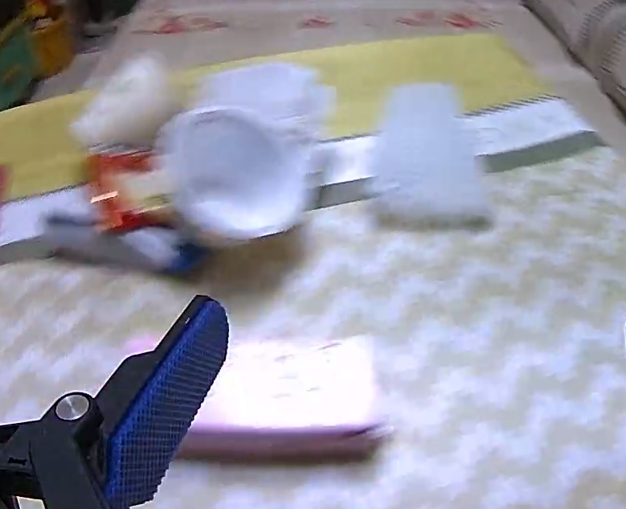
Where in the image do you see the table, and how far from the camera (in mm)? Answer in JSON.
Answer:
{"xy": [507, 281], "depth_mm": 295}

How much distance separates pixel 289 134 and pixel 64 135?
0.738ft

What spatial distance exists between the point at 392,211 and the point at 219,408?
184 mm

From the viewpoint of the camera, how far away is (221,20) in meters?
1.819

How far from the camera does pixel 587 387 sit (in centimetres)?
24.1

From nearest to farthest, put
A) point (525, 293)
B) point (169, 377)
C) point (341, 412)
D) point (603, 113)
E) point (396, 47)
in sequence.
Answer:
point (169, 377), point (341, 412), point (525, 293), point (396, 47), point (603, 113)

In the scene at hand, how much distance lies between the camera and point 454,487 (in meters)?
0.219

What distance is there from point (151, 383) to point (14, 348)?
0.838 feet

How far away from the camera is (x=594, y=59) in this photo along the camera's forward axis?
1327 millimetres

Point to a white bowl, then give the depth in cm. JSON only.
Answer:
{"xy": [238, 181], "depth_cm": 30.8}

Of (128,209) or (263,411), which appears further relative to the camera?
(128,209)

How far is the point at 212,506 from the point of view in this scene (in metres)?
0.220

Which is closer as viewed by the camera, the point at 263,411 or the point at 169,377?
the point at 169,377

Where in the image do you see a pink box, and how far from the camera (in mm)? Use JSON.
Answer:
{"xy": [286, 398], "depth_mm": 220}

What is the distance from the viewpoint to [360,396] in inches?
8.58

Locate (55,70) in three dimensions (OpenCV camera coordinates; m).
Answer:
(-1.218, -0.754, 1.934)

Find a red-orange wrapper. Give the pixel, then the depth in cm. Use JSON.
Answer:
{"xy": [121, 189], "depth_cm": 31.3}

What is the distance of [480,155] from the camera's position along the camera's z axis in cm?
37.4

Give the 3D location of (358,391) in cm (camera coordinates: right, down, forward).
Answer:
(1.8, 6.3, 22.0)

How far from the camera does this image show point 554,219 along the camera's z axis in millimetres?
325

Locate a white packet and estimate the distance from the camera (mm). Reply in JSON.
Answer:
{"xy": [427, 161], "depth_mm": 342}

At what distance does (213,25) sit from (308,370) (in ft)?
6.133
